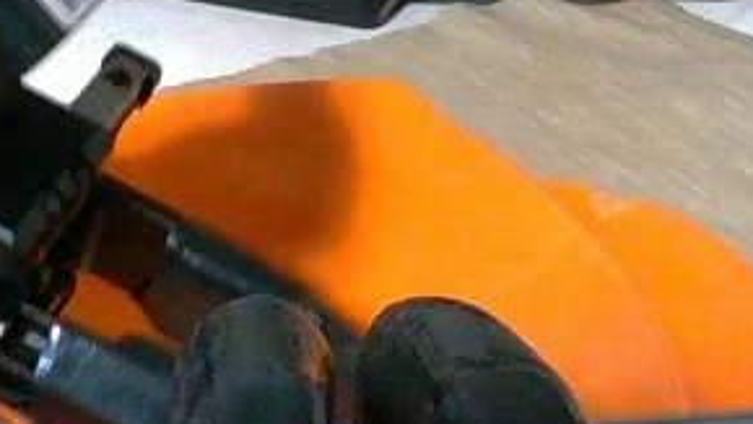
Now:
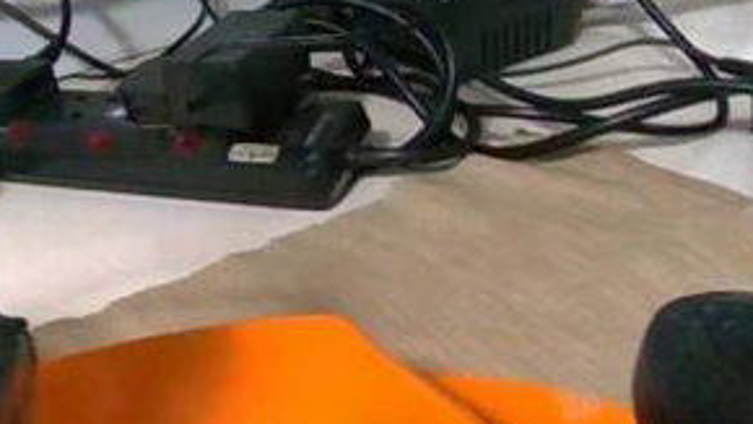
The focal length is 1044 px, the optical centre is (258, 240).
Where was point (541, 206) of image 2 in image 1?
[584, 42]
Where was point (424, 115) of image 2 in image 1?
out of view
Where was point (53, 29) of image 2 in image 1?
out of view
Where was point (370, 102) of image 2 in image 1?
out of view
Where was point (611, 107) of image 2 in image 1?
out of view
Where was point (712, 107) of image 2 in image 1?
out of view
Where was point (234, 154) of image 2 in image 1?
out of view
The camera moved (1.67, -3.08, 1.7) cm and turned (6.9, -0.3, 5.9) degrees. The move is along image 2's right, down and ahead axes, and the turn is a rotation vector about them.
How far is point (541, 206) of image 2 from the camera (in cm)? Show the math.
Same point in image 1: (584, 42)
Lens distortion: small
Without the rotation = (584, 42) rotated by (-6.9, 0.3, -5.9) degrees = (569, 137)
Disparity in y = 137 − 206 = -69 px
Pixels from centre = 137 − 240 = -103 px
Depth = (focal length × move down − pixels from centre × move ahead) / disparity = (1044 × (-3.08) − (-103) × 1.7) / (-69) = (-3215.52 − (-175.1)) / (-69) = -3040.42 / (-69) = 44.1 cm
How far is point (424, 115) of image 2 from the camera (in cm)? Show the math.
Same point in image 1: out of view, so can't triangulate
Depth by eye ≈ 50.2 cm
